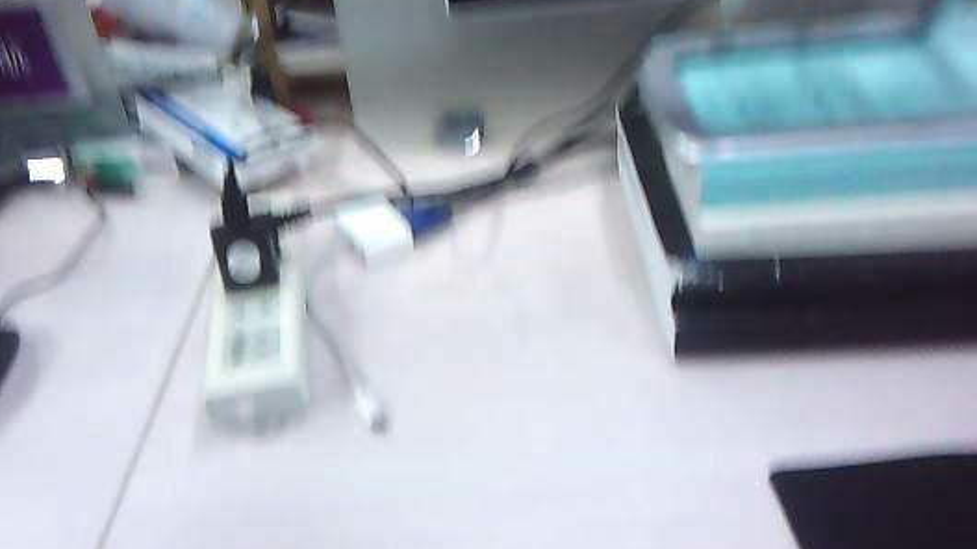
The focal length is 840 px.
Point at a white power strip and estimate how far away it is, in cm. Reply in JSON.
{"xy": [254, 383], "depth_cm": 46.8}
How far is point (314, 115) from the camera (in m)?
0.785
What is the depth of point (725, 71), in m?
0.555
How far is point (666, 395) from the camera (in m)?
0.469
